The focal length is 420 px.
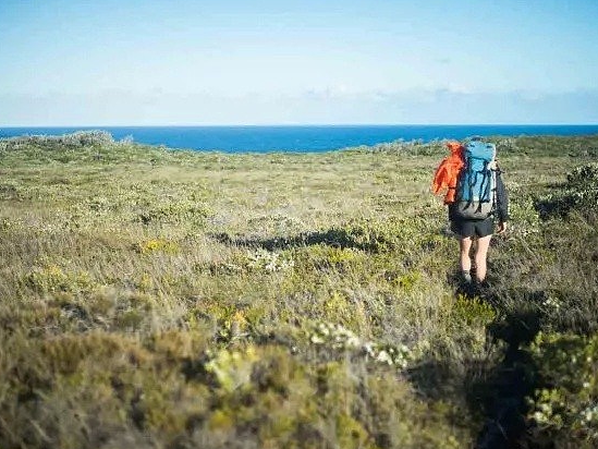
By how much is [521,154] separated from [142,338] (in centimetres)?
4706

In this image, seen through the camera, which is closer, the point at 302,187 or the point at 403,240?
the point at 403,240

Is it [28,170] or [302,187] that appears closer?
[302,187]

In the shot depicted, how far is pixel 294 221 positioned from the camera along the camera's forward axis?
1297 cm

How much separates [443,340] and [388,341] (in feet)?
2.32

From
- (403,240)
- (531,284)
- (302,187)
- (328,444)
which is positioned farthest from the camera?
(302,187)

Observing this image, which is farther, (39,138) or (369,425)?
(39,138)

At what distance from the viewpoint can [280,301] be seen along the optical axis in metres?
5.90

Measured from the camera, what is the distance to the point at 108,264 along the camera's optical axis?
7.75 m

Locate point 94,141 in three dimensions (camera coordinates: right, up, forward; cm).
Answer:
(-2564, 1045, 5348)

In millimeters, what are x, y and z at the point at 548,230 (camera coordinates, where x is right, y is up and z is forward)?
(5387, -129, 9000)

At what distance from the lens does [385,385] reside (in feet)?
12.2

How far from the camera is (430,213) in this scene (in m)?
13.0

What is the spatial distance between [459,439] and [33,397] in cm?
340

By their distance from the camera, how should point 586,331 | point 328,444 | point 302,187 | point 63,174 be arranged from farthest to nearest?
point 63,174, point 302,187, point 586,331, point 328,444

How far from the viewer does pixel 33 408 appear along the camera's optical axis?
10.3 ft

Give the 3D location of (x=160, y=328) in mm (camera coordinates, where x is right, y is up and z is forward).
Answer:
(-1530, -1152, 4716)

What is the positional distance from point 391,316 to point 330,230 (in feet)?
18.6

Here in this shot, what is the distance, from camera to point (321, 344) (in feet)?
13.9

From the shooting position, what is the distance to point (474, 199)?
6200 millimetres

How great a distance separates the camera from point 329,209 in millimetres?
16507

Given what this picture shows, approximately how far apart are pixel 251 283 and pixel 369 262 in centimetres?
227

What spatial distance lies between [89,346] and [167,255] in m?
4.59
